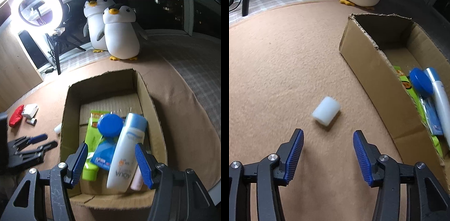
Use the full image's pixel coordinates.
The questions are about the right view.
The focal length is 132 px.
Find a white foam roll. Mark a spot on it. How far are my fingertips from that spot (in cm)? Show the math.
Where the fingertips would meet: pixel (327, 129), depth ~ 13.1 cm
White foam roll: pixel (326, 111), depth ~ 15.1 cm
Ahead = object depth - fingertip depth = 15.1 - 13.1 = 2.0 cm
Right of the fingertips ~ -0.1 cm
Down from the fingertips ~ -1.6 cm
Distance = sqrt(ahead**2 + right**2 + down**2) = sqrt(2.0**2 + (-0.1)**2 + (-1.6)**2) = 2.6 cm
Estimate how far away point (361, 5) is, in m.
0.304
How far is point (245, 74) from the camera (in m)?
0.166
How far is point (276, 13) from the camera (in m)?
0.241
